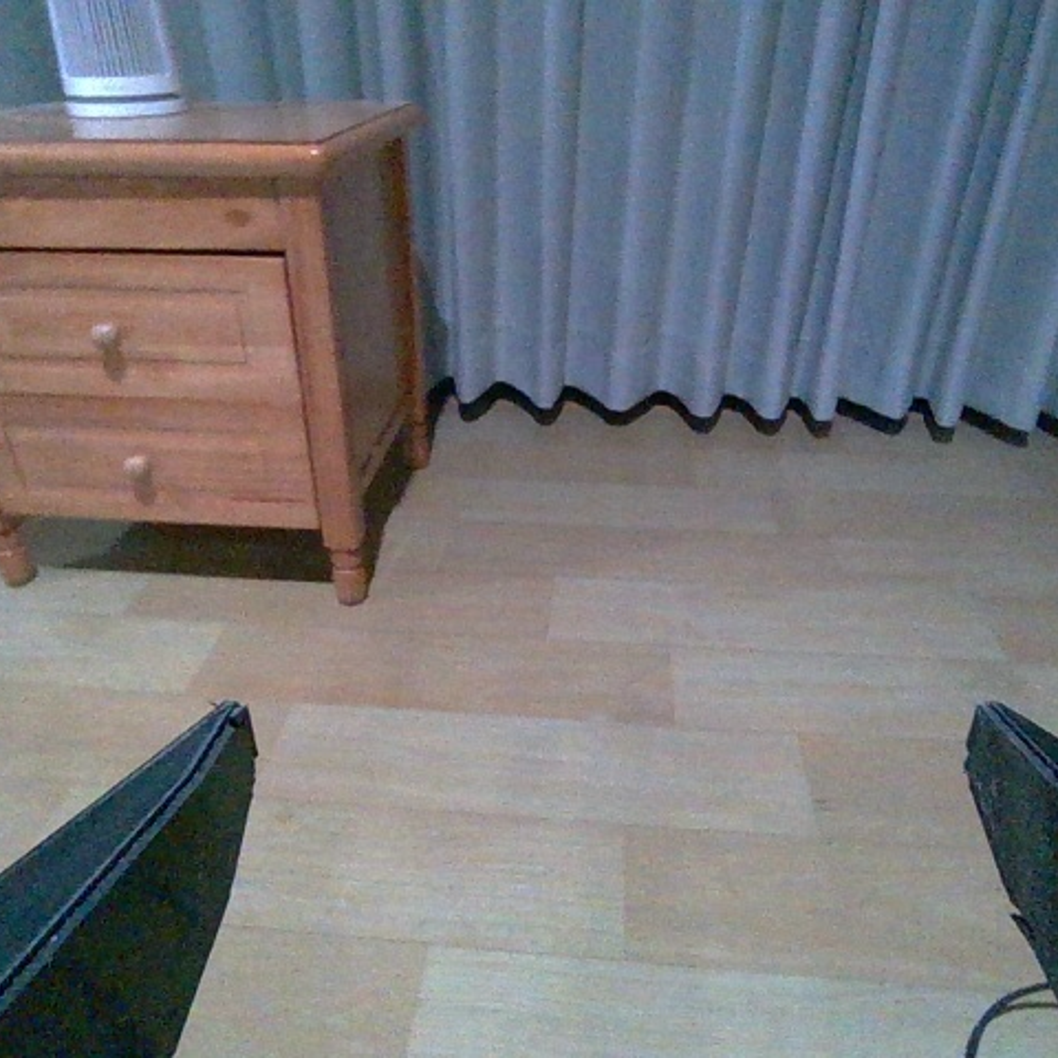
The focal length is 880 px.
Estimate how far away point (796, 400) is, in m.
1.376
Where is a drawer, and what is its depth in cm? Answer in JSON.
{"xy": [80, 325], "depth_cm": 83.5}
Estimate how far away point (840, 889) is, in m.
0.706
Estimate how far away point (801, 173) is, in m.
1.094
